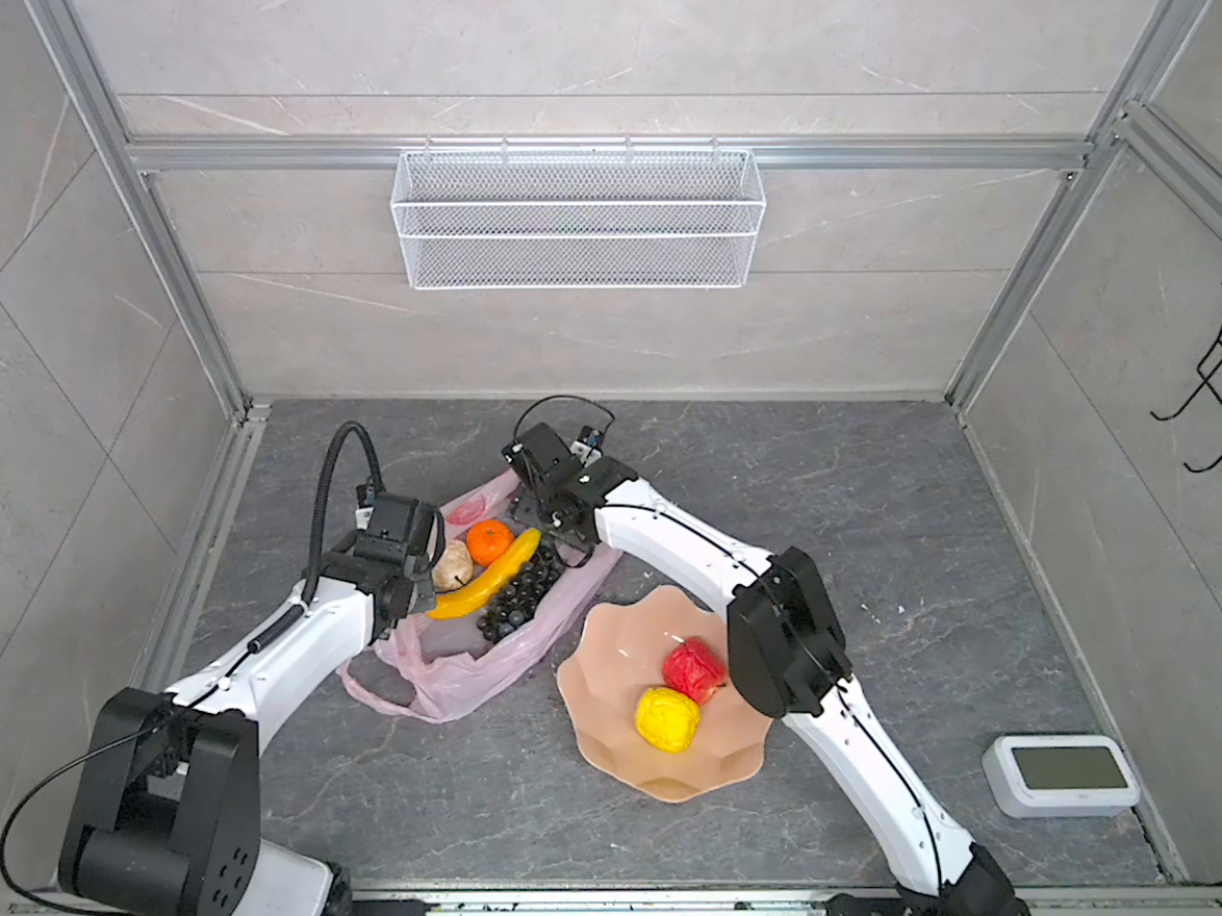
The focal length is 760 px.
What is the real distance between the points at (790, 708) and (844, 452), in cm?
61.8
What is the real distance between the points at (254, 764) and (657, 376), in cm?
91.7
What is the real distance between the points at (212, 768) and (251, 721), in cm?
3.1
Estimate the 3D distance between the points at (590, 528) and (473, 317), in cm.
50.1
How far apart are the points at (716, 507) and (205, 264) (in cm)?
81.2
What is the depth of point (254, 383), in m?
1.25
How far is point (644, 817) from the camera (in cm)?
83.0
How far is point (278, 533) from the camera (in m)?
1.08
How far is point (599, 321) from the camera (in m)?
1.16
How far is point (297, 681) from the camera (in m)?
0.54
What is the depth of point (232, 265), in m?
1.08
